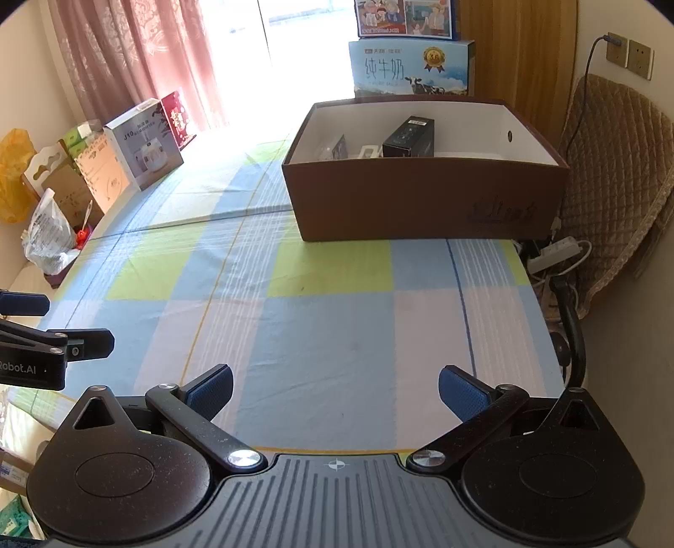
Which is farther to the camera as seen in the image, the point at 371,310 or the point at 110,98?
the point at 110,98

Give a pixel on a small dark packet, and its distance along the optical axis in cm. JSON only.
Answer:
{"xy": [339, 149], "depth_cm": 51.1}

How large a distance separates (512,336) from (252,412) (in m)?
0.275

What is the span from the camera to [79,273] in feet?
1.588

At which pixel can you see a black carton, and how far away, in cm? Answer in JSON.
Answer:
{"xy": [410, 138], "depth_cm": 42.4}

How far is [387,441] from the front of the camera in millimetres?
251

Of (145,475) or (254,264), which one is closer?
(145,475)

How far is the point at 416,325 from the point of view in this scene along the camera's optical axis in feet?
1.055

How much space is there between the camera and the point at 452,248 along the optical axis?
38.3 cm

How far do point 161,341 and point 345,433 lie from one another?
0.827 feet

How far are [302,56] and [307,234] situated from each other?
1.568 metres

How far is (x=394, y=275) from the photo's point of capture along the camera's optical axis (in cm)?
36.8

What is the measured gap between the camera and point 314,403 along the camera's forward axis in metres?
0.283

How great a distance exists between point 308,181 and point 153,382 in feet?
0.970

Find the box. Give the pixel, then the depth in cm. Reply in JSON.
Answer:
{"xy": [426, 202], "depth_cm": 35.3}

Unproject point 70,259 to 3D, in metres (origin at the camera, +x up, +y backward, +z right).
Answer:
(0.132, -0.902, -1.018)

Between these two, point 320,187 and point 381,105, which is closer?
point 320,187

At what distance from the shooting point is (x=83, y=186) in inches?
38.78

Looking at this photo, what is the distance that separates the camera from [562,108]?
63.8 cm

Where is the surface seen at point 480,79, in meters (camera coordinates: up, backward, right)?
(0.581, -0.649, 0.395)
